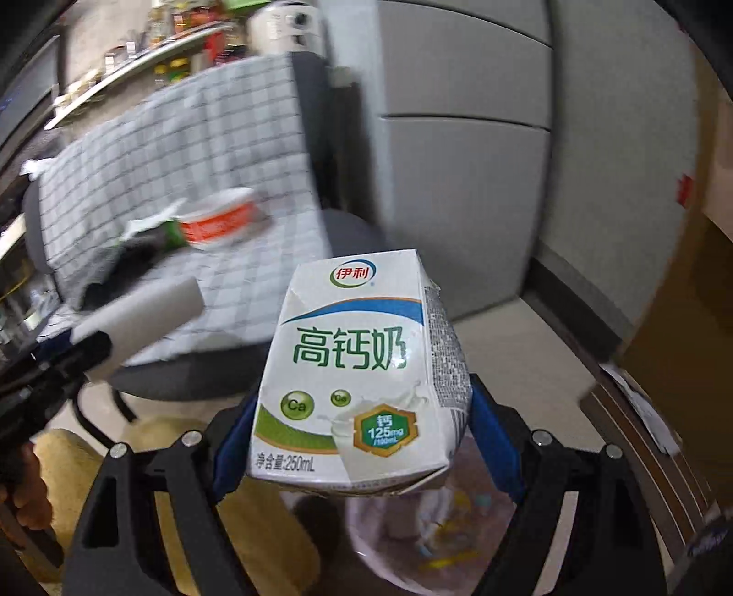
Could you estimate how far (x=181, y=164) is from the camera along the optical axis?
15.89 inches

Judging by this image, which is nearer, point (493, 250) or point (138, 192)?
point (138, 192)

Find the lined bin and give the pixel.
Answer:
(412, 546)

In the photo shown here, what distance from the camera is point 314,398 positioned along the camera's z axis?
9.2cm

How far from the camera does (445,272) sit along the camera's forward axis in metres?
0.741

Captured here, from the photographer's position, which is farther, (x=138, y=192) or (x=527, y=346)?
(x=527, y=346)

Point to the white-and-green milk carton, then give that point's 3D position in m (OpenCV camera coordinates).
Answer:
[362,372], at (-0.001, 0.022, 0.100)

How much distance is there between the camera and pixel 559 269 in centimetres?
79.4

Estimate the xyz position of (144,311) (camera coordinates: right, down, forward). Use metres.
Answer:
(-0.153, 0.002, 0.151)

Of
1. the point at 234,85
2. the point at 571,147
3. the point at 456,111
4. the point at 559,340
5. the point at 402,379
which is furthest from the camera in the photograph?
the point at 559,340

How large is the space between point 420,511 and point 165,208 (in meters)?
0.769

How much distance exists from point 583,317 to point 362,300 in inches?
37.09

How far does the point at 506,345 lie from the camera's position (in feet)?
2.611

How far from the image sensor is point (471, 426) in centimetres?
9.7

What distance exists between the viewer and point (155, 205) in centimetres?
42.3

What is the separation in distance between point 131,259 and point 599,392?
1.157 metres

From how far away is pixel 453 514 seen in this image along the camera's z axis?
1.304 feet

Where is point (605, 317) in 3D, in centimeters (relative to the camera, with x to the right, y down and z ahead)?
(74.1, 2.7, 64.0)

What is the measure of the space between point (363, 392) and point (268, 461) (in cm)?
4.0
